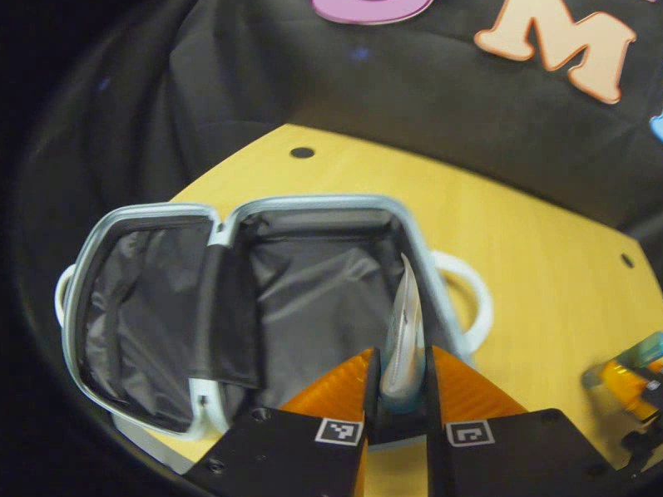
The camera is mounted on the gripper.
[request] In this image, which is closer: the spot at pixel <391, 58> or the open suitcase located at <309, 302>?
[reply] the open suitcase located at <309, 302>
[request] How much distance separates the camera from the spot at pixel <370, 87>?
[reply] 470 mm
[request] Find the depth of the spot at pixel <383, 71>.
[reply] 426 mm
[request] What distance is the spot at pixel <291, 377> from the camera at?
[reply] 235 mm
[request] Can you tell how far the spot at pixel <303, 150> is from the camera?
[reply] 561 mm
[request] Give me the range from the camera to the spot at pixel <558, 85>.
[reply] 275 mm
